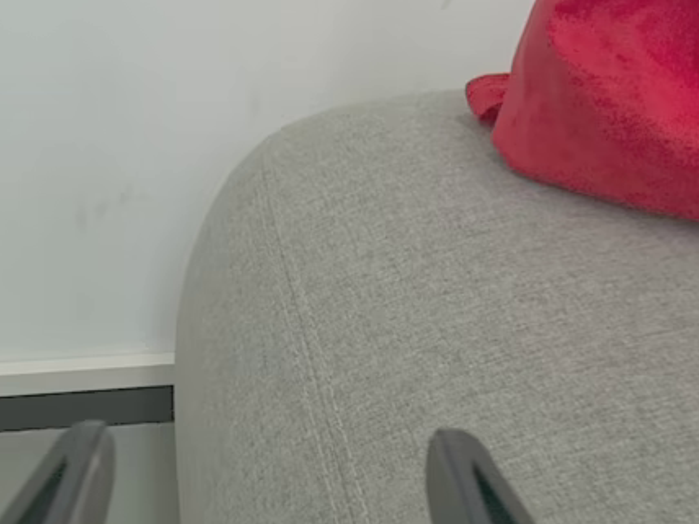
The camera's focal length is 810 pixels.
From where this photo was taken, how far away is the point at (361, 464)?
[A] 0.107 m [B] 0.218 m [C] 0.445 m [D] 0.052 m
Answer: [B] 0.218 m
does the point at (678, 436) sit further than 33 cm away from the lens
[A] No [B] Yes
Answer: [A] No
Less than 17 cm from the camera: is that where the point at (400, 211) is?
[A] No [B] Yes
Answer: [A] No
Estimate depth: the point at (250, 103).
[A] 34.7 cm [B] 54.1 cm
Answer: [B] 54.1 cm
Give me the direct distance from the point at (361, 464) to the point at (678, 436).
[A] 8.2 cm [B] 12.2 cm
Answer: [A] 8.2 cm
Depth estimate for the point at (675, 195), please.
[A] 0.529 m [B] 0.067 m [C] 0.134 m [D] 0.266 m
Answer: [D] 0.266 m
